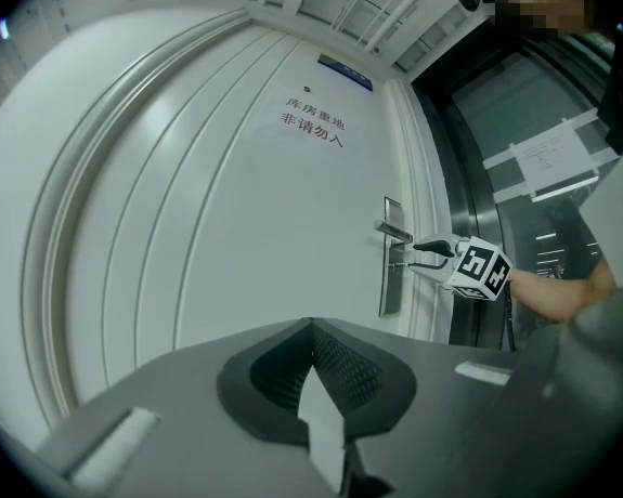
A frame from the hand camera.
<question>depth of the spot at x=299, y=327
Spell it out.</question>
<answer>ninety-seven millimetres</answer>
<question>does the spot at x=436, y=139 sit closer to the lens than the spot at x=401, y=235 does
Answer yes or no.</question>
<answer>no</answer>
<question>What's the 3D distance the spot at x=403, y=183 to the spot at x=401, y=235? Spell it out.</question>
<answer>two hundred forty-two millimetres</answer>
